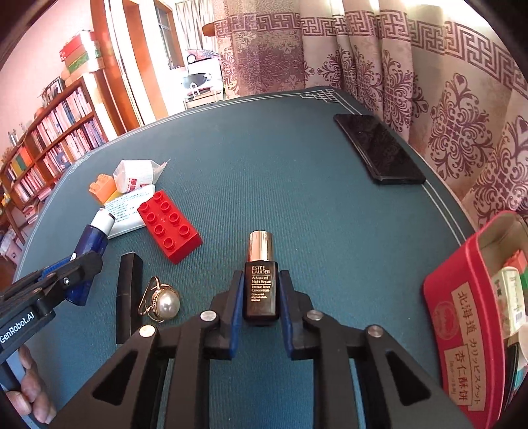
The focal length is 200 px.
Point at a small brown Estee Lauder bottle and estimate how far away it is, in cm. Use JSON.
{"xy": [261, 294], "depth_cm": 10.3}
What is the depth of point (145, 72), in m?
1.35
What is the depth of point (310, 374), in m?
0.10
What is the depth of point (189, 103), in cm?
261.5
